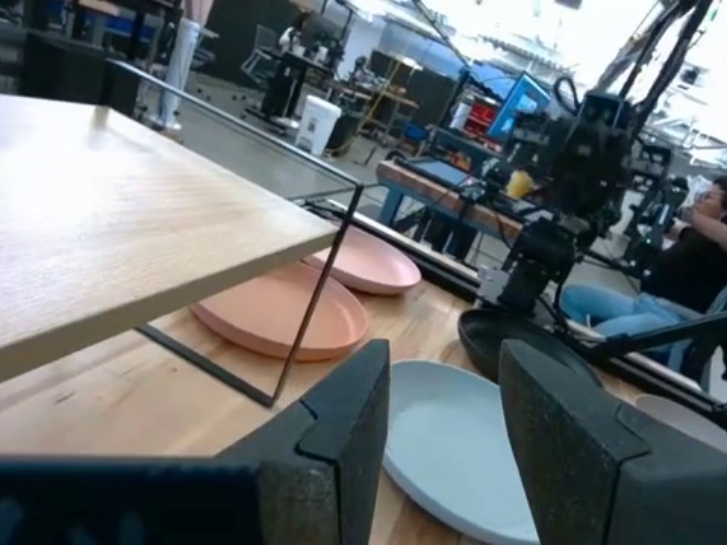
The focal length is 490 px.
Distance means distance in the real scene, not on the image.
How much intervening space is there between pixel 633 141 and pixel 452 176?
4.913 ft

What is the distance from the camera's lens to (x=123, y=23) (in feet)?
13.15

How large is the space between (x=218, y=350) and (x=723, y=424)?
71.6 cm

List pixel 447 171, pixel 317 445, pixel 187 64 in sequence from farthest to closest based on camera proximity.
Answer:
pixel 187 64, pixel 447 171, pixel 317 445

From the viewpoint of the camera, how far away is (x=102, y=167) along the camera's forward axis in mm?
258

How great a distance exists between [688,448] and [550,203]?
0.64 m

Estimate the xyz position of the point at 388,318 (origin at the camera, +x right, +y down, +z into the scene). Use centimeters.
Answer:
(3.2, 5.6, 59.2)

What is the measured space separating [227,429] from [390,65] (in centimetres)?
469.1

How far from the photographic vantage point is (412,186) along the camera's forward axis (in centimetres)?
180.7

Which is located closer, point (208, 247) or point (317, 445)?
point (317, 445)

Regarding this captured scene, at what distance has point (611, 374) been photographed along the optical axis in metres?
0.71

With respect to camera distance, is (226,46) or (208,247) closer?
(208,247)

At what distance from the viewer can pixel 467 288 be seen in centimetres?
76.6

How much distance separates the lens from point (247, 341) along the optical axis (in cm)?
41.9

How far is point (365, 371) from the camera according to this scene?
0.09 meters

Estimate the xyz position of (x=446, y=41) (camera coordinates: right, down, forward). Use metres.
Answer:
(0.757, -2.101, 4.412)

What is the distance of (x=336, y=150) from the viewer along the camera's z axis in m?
4.57

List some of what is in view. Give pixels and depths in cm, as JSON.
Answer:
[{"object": "shelf board", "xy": [71, 212], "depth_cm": 20.1}, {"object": "salmon plate", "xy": [283, 321], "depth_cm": 49.0}]
